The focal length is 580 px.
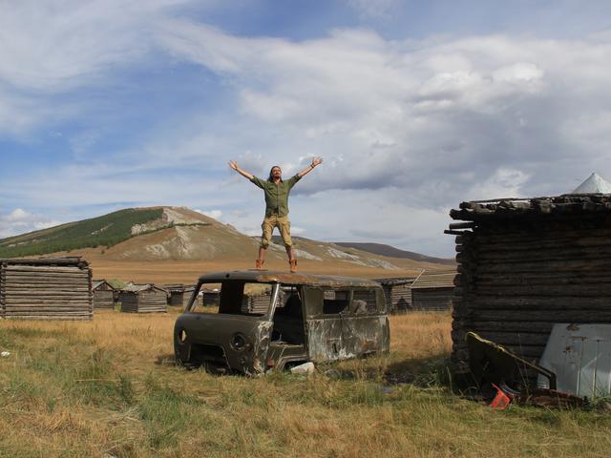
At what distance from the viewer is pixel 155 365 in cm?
1024

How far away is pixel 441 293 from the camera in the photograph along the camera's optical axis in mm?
31400

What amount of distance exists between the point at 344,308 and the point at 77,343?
262 inches

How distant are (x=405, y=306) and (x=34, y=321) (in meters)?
22.7

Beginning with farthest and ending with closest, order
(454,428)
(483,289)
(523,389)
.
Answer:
(483,289) → (523,389) → (454,428)

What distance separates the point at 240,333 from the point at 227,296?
6.28 feet

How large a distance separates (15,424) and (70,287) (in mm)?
18592

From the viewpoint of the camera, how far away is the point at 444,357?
1109 centimetres

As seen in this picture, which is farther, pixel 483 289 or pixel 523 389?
pixel 483 289

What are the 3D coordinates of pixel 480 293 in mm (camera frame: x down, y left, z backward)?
(1001, -2719, -9009)

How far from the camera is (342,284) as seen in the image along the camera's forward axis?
1055 cm

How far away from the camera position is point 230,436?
17.9ft

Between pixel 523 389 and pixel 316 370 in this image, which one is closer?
pixel 523 389

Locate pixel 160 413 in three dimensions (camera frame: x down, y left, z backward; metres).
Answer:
(1.94, 1.52, -6.06)

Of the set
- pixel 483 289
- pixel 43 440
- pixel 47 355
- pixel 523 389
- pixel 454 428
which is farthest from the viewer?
pixel 47 355

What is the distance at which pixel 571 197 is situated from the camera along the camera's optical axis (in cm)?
763

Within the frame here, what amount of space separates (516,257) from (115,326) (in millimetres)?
13596

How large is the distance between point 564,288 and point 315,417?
4.23 metres

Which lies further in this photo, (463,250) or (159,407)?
(463,250)

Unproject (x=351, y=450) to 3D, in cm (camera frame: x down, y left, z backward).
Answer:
(190, -40, -496)

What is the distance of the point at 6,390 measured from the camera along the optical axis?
22.1 ft

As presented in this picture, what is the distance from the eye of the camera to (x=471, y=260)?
895 centimetres

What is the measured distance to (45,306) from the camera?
72.4 ft
